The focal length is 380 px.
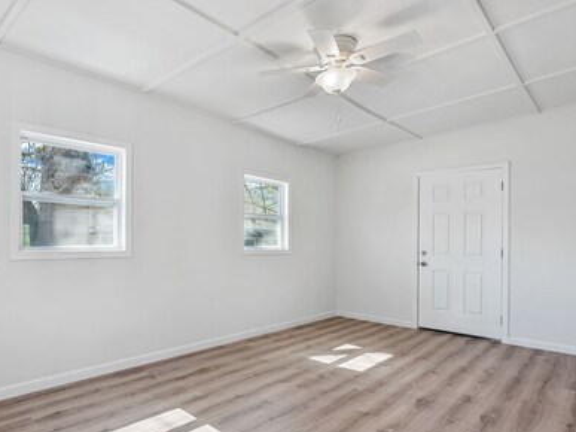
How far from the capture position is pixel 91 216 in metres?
3.25

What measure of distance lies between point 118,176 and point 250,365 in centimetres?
230

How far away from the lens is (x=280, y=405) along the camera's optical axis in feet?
9.28

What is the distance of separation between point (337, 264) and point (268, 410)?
13.1ft

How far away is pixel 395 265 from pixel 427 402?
303cm

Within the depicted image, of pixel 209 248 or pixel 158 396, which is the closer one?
pixel 158 396

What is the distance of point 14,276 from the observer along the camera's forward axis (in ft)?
8.62

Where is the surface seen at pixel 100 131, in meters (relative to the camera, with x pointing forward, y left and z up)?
(3.29, 1.75, 0.77)

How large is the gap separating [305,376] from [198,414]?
1243 millimetres

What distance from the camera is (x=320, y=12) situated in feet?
8.75

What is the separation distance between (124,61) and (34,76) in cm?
74

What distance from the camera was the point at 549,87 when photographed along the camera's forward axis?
4.31 m

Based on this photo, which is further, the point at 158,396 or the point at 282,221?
the point at 282,221

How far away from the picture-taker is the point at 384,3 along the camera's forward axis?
8.71 ft

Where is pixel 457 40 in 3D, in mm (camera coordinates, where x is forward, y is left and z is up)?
(3221, -1199, 1281)

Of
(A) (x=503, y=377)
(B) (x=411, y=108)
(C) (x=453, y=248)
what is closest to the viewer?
(A) (x=503, y=377)

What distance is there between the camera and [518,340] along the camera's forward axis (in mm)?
5027

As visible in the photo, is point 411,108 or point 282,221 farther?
point 282,221

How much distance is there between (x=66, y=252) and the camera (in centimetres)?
297

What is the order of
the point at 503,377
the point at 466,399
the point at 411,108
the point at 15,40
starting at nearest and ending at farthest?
the point at 15,40, the point at 466,399, the point at 503,377, the point at 411,108

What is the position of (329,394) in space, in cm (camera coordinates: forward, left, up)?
(313, -31, -147)

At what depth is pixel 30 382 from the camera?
8.69ft

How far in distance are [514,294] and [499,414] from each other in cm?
248
